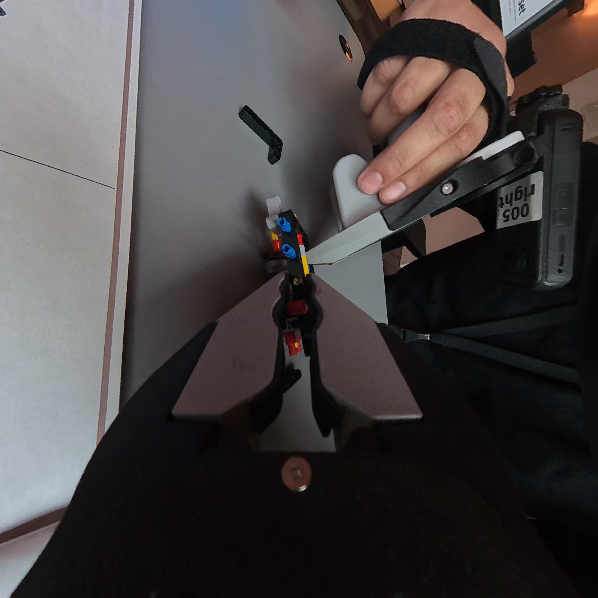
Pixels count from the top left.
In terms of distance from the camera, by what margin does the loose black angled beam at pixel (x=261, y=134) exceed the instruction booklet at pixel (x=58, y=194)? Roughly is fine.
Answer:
4 inches
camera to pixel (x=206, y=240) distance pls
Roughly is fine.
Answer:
6 inches
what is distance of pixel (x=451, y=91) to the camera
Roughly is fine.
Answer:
5 inches
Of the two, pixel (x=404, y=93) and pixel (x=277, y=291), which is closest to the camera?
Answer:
pixel (x=277, y=291)
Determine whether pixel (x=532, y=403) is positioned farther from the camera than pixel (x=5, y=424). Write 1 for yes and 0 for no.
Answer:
1
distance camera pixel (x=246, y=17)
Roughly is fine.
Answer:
9 inches
